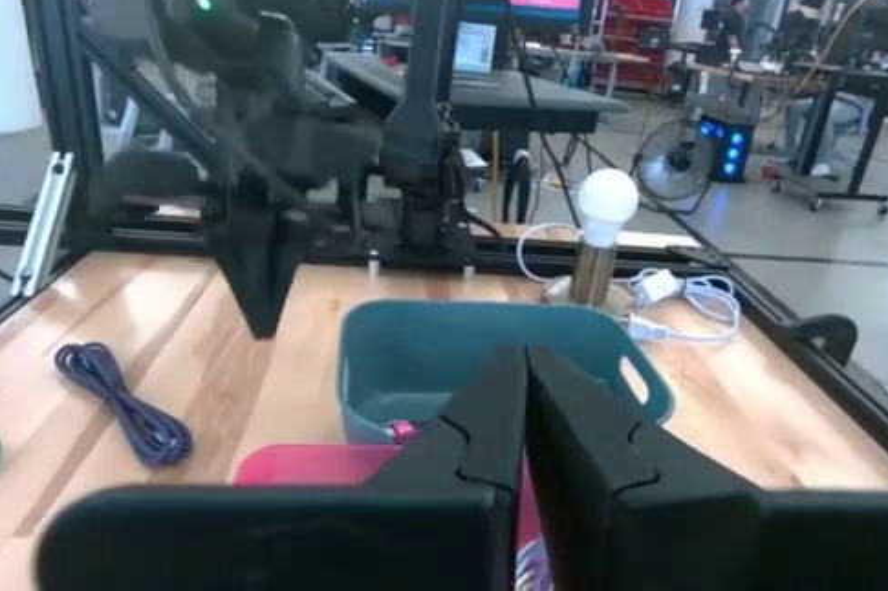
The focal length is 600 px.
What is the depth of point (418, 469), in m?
0.06
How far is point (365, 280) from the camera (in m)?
0.63
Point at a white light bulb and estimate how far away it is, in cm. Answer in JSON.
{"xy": [606, 198], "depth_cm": 56.2}
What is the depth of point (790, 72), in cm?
389.5
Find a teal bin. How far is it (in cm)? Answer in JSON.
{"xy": [420, 344], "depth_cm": 43.7}
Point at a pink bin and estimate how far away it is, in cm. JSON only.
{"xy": [286, 463], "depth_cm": 30.3}
